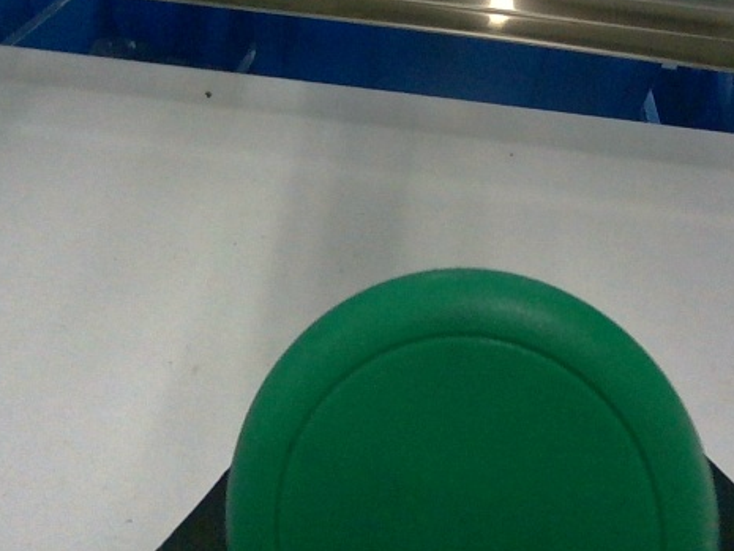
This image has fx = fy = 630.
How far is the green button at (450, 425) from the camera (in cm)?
6.7
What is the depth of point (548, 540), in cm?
6.2
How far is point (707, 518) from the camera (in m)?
0.062
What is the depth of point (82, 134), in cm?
40.0
